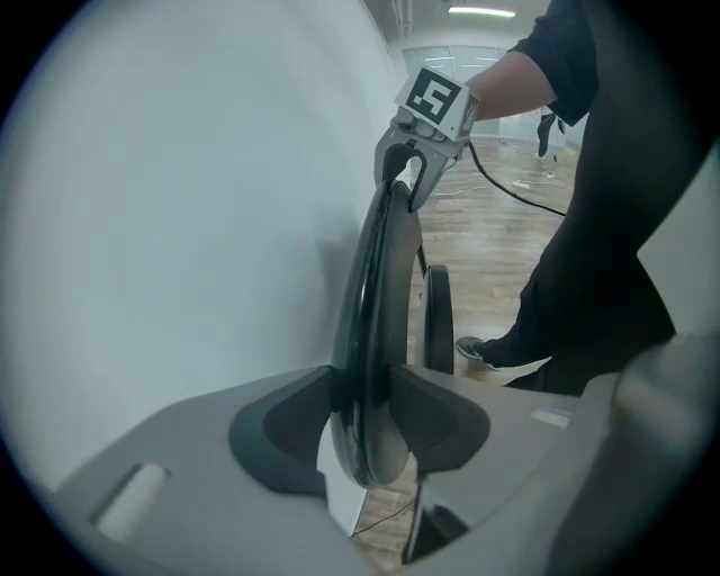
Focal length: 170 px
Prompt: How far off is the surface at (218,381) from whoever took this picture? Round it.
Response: About 12 cm

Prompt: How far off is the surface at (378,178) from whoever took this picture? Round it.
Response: About 24 cm

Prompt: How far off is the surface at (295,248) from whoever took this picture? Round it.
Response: About 22 cm

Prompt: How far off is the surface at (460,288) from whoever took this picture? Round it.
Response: About 103 cm

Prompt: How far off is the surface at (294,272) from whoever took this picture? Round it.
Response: About 22 cm

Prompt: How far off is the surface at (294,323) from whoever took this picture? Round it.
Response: About 21 cm

